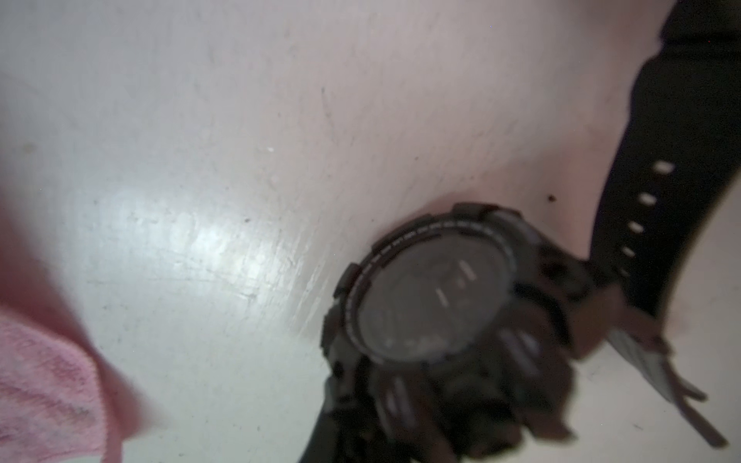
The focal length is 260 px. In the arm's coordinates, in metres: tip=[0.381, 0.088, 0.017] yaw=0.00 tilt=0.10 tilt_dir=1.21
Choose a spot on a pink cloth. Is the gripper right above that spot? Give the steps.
Pink cloth: pixel (58, 420)
Where the gripper would land: (359, 363)
Offset right in the image ≈ -0.130 m
Offset up in the image ≈ -0.031 m
Image right, in the arm's axes = (cos(yaw), sin(yaw)) = (cos(0.00), sin(0.00)) = (1.000, 0.000)
Image up, in the arm's axes = (-sin(yaw), cos(yaw)) = (0.000, 1.000)
Move = offset right * image right + offset up * image up = -0.130 * (1.000, 0.000) + (-0.031) * (0.000, 1.000) = (-0.130, -0.031) m
Target = tip + move = (0.381, 0.088) + (-0.130, -0.031) = (0.251, 0.057) m
Distance to move = sqrt((-0.130)^2 + (-0.031)^2) = 0.134 m
Lined up (within 0.02 m)? 0.134 >= 0.02, so no
